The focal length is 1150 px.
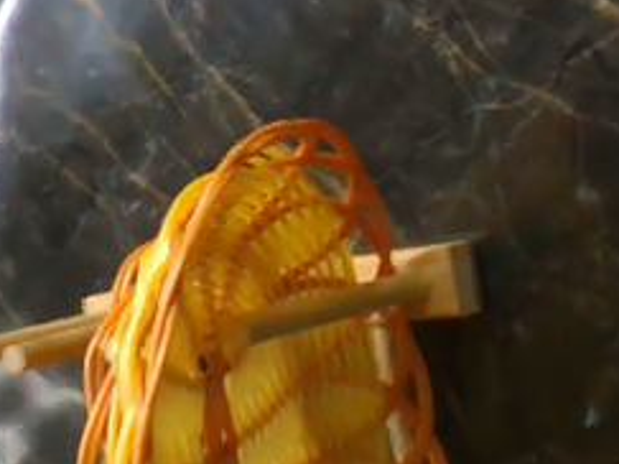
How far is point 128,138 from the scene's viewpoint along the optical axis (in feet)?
1.43

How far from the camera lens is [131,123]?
0.43 metres

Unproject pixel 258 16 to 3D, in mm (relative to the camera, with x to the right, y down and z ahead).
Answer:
(-17, -74, 394)

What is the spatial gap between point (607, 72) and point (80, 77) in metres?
0.20

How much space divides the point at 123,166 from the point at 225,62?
0.06m

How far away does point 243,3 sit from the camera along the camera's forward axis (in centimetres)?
39.8

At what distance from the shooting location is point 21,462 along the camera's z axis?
491mm

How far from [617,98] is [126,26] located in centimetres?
18.5

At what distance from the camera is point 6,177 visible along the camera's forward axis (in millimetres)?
476

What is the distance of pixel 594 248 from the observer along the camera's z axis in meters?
0.34

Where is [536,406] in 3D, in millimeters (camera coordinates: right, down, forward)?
(66, 51, 357)

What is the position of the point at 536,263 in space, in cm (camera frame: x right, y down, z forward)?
(6.6, 0.9, 35.2)

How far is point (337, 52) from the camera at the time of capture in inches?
14.91

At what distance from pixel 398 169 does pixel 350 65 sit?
38mm

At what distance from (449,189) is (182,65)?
114 millimetres

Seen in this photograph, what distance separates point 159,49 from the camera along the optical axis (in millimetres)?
420

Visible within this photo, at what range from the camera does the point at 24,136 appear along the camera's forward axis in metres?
0.47
